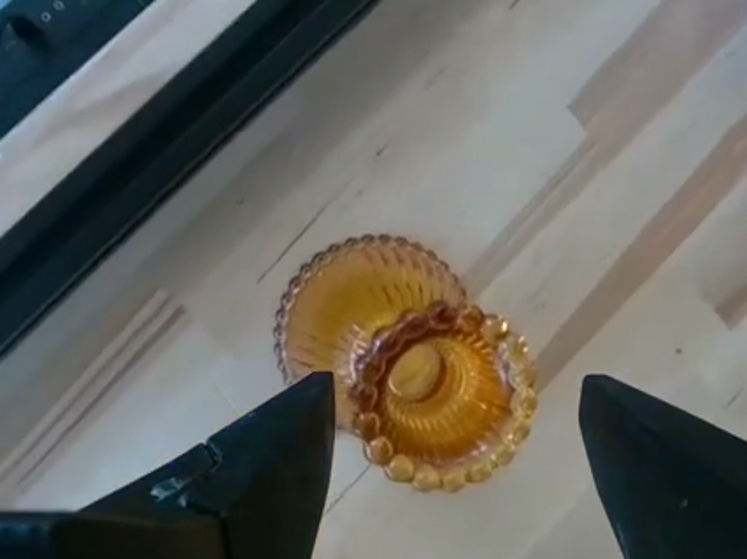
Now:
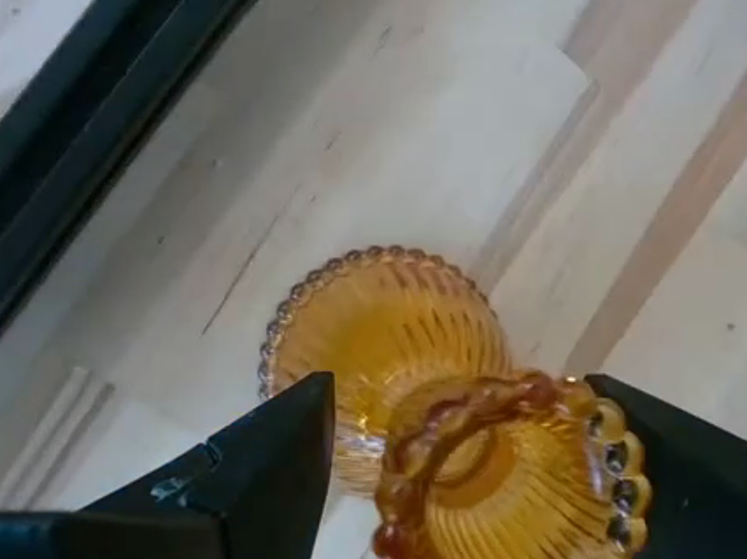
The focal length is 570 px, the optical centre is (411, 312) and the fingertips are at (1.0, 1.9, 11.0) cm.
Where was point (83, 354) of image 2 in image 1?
[166, 282]
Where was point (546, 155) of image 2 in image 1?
[544, 188]
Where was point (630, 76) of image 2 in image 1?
[622, 136]
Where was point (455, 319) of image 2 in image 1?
[433, 294]
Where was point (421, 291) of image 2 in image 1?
[413, 270]
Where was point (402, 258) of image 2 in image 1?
[404, 246]
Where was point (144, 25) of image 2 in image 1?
[262, 45]
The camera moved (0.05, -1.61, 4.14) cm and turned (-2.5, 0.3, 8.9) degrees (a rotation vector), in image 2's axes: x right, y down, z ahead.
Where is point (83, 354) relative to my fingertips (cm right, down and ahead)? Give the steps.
Same point in image 1: (166, 282)
Lens distortion: small
Corrected for the turn = (166, 282) rotated by (2.5, -0.3, -8.9) degrees = (158, 296)
Parallax in x = 158 - 83 = 75 px
Pixels from centre = 158 - 411 = -253 px
Depth = (focal length * move right - pixels from centre * move ahead) / parallax = (570 * 0.05 - (-253) * 4.14) / 75 = (28.5 - (-1047.42)) / 75 = 1075.92 / 75 = 14.3 cm
Right of the camera = (x - centre x) * depth / focal length = (83 - 411) * 14.3 / 570 = -8.2 cm
Down from the camera = (y - centre y) * depth / focal length = (354 - 312) * 14.3 / 570 = 1.1 cm
From the fingertips = (right, down, depth) - fingertips = (-8.2, 1.1, 14.3) - (1.0, 1.9, 11.0) = (-9.2, -0.8, 3.3) cm
Between the fingers? no
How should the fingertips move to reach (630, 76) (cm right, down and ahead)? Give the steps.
Same point in image 1: (622, 136)
Lens distortion: small
Corrected for the turn = (622, 136) rotated by (2.5, -0.3, -8.9) degrees = (590, 78)
Parallax in x = 590 - 630 = -40 px
Pixels from centre = 590 - 411 = 179 px
Depth = (focal length * move right - pixels from centre * move ahead) / parallax = (570 * 0.05 - 179 * 4.14) / (-40) = (28.5 - 741.06) / (-40) = -712.56 / (-40) = 17.8 cm
Right of the camera = (x - centre x) * depth / focal length = (630 - 411) * 17.8 / 570 = 6.8 cm
Down from the camera = (y - centre y) * depth / focal length = (76 - 312) * 17.8 / 570 = -7.4 cm
From the fingertips = (right, down, depth) - fingertips = (6.8, -7.4, 17.8) - (1.0, 1.9, 11.0) = (5.8, -9.3, 6.8) cm
Between the fingers? no
